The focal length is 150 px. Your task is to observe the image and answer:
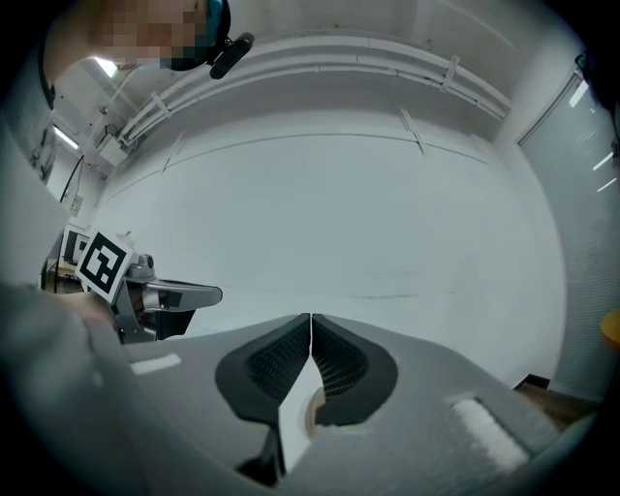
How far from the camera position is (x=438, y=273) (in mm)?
593

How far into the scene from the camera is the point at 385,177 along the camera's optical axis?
2.516ft

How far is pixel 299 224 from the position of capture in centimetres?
75.4

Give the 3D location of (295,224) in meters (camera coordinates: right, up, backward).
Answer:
(-0.073, 0.109, -0.756)

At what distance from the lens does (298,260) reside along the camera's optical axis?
0.707 m

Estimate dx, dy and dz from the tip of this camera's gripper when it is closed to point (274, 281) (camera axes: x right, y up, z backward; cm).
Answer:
(-16.5, -12.6, -58.7)

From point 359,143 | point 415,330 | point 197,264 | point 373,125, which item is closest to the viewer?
point 415,330

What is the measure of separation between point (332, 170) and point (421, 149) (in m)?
0.721

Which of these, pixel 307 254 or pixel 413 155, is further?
pixel 413 155

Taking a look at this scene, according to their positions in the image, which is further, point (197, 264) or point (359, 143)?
point (359, 143)

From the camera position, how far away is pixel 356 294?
632mm

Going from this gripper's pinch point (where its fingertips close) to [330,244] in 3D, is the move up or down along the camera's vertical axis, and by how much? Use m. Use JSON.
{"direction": "up", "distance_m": 0.055}

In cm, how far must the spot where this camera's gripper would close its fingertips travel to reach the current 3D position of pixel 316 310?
58.7

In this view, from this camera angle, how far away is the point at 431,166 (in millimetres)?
755

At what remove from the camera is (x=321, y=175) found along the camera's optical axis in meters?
0.814

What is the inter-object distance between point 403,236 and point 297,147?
2.837ft

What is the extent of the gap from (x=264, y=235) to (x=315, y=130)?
0.855 m

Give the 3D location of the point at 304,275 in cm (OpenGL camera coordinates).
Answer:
(-2.5, -14.6, -68.5)

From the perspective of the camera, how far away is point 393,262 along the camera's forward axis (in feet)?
2.116

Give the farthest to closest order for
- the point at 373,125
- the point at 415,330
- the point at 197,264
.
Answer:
the point at 373,125 → the point at 197,264 → the point at 415,330

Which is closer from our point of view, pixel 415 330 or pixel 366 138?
pixel 415 330

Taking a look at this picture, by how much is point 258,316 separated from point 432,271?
89.7 centimetres

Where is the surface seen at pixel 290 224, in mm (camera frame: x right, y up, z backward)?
(-104, 109, -760)

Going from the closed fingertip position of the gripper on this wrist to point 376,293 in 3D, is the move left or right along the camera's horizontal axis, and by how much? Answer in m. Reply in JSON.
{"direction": "right", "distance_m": 0.312}

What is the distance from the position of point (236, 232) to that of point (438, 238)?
111.8cm

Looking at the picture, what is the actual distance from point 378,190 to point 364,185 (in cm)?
8.1

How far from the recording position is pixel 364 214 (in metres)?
0.724
